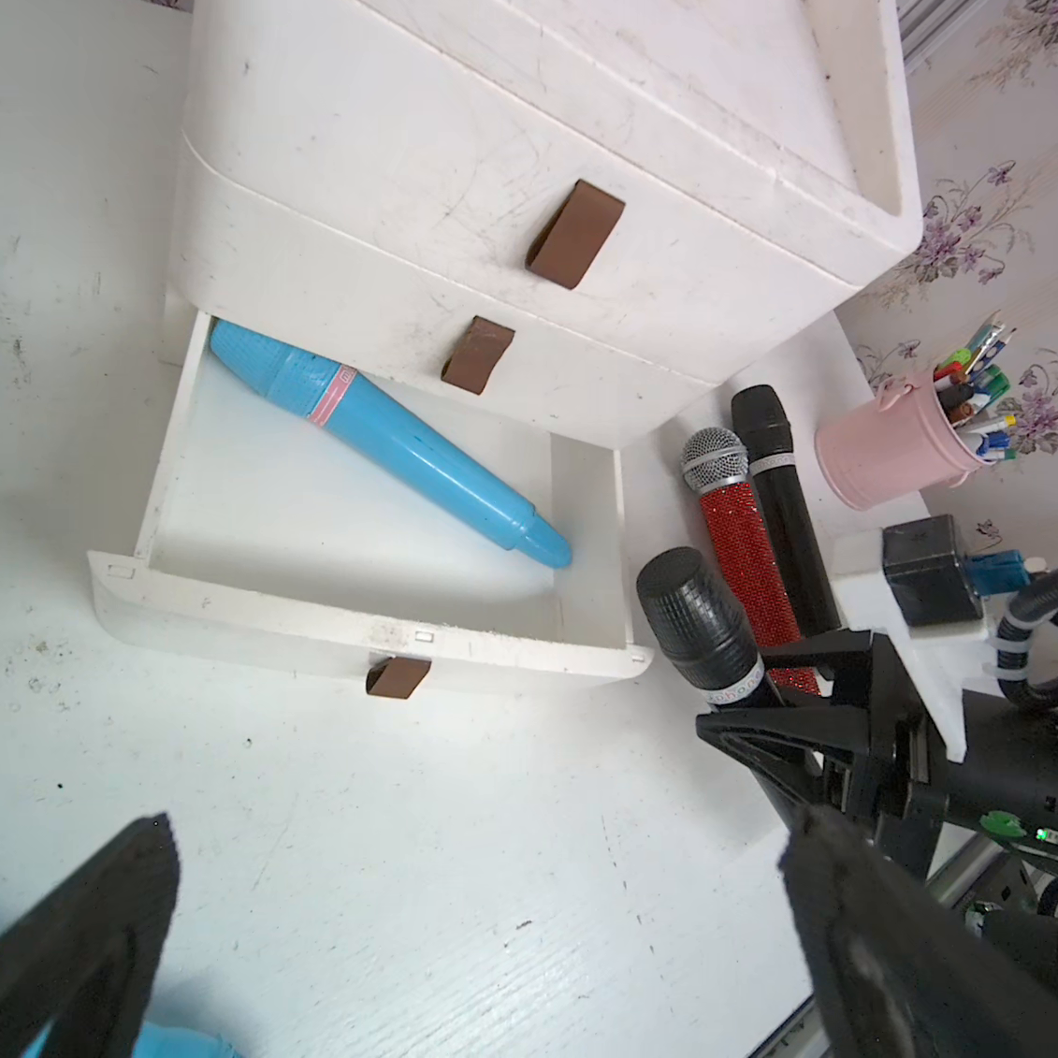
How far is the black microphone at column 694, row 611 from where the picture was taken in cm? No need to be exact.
About 31 cm
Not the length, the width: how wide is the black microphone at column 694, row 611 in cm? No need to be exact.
About 4 cm
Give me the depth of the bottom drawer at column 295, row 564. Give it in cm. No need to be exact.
About 34 cm
